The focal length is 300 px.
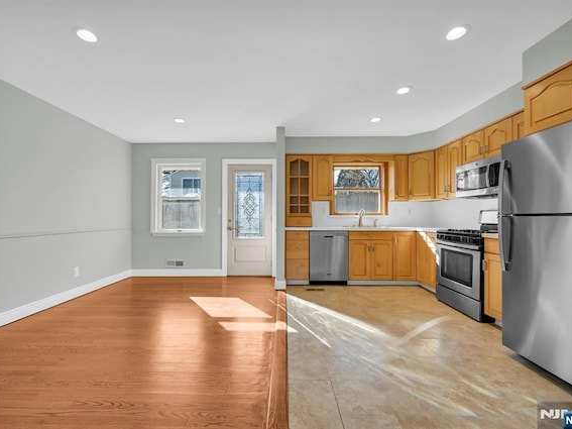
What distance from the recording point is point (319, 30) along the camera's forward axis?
232 centimetres

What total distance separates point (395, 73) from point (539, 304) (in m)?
2.31

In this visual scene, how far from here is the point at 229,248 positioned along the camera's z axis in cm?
570

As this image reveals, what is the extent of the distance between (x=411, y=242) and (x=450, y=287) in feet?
4.08

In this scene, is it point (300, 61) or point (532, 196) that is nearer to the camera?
point (532, 196)

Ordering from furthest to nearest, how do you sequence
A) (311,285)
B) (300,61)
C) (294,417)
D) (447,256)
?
(311,285)
(447,256)
(300,61)
(294,417)

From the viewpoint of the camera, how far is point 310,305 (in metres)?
3.90

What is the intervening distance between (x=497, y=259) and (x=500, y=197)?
3.11 ft

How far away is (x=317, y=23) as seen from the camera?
2.24 m

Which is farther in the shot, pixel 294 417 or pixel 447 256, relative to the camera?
pixel 447 256

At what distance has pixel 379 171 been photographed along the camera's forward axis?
5683mm

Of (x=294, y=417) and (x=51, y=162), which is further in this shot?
(x=51, y=162)

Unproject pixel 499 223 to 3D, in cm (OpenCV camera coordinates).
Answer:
(172, 7, 250)

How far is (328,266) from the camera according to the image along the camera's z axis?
16.5 ft

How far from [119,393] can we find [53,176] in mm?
3079

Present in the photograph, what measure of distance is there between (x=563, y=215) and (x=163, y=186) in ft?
18.4

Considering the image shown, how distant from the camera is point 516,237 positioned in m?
2.39

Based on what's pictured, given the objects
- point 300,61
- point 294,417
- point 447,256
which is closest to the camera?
point 294,417

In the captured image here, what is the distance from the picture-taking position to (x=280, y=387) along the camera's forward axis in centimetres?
199

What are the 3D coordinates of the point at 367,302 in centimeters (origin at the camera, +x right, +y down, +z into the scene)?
(108, 116, 406)

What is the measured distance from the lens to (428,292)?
466cm

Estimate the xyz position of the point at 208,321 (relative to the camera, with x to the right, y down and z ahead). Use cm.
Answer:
(-82, 113, 321)

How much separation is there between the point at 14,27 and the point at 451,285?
16.2 feet
